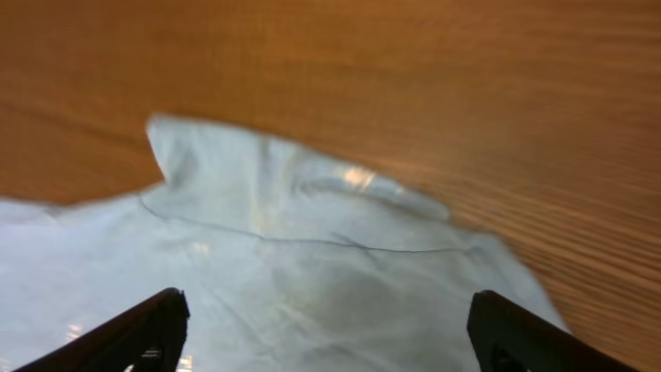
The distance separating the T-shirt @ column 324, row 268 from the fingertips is 0.113 metres.
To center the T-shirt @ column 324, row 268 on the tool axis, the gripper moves 0.002 metres left and 0.061 metres down.
